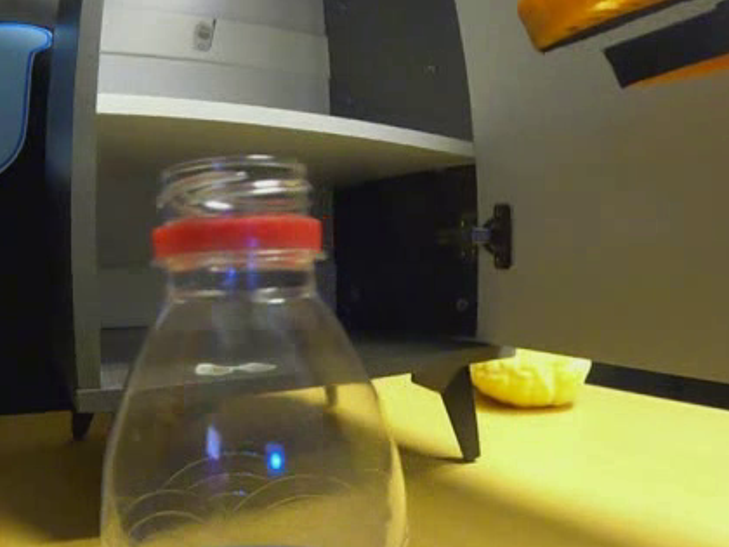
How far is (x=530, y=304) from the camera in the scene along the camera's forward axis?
18.66 inches

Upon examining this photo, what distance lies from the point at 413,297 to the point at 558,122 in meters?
0.26

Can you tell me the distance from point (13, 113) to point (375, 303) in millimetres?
566

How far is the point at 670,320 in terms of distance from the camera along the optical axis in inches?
14.20

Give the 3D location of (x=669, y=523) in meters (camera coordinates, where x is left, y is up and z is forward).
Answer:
(-0.284, -0.230, 0.390)

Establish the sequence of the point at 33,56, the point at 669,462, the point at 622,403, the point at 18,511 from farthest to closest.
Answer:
the point at 622,403 > the point at 33,56 > the point at 669,462 > the point at 18,511

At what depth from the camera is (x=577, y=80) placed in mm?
422

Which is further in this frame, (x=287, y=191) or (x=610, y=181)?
(x=610, y=181)

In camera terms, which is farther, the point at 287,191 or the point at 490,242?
the point at 490,242

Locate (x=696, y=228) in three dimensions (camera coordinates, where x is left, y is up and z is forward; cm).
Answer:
(-23.9, 4.1, 34.3)

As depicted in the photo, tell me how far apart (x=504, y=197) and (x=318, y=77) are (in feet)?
1.25

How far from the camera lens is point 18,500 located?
1.229ft

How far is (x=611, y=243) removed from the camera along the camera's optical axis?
406 mm

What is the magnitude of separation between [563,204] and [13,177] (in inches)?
25.85

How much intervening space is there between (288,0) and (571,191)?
1.744ft

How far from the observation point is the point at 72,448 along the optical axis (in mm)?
519

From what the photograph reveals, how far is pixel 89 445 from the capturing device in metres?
0.54

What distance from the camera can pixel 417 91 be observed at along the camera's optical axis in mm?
604

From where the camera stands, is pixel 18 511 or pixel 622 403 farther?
pixel 622 403

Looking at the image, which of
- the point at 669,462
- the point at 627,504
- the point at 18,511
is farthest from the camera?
the point at 669,462

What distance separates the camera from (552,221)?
0.45 meters

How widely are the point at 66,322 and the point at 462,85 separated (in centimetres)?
45.1

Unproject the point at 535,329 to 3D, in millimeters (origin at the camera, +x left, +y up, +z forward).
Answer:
(-151, -51, 468)
